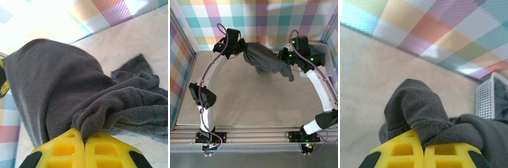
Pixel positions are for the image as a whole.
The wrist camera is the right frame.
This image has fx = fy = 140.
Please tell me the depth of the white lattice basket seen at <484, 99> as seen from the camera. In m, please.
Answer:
0.561 m
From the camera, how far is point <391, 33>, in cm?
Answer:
40.6 cm
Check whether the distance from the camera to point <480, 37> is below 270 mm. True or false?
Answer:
False
